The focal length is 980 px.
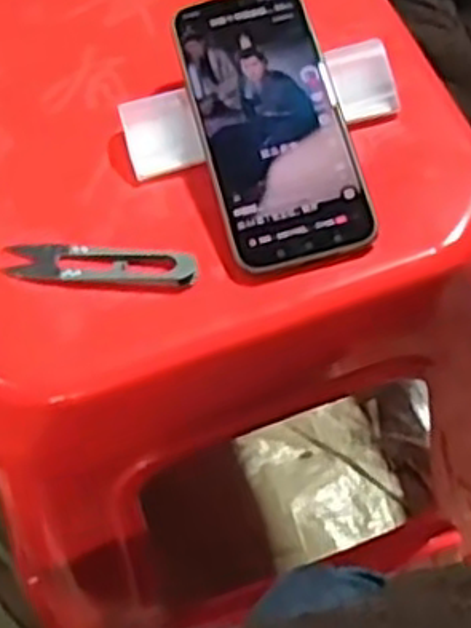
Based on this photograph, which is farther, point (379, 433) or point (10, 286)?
point (379, 433)

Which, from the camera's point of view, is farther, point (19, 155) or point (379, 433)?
point (379, 433)

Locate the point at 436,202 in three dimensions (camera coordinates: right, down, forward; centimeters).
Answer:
(10.7, -5.9, 51.3)

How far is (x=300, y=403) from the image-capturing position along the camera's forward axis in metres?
0.58

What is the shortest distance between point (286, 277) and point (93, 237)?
107mm

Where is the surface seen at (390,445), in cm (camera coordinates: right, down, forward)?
(14.9, 12.4, 95.6)

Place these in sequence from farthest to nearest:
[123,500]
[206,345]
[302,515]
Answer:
[302,515] → [123,500] → [206,345]

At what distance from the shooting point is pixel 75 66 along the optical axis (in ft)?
1.91

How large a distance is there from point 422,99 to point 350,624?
282 millimetres

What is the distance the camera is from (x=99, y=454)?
536 millimetres

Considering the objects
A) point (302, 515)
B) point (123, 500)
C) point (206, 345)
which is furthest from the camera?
point (302, 515)

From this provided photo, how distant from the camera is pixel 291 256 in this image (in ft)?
1.62

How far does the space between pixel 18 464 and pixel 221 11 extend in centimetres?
26.8

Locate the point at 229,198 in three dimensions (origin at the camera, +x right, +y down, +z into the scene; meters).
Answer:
(-0.003, -0.059, 0.502)

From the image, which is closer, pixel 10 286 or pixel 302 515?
pixel 10 286

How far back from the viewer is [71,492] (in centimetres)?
56.4

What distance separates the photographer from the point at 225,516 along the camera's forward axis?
2.944 ft

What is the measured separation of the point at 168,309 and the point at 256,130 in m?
0.10

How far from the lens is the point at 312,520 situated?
924 mm

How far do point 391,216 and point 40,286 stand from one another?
7.26 inches

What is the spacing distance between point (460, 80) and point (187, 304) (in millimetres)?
624

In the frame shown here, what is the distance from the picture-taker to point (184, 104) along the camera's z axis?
0.53m

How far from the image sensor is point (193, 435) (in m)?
0.56
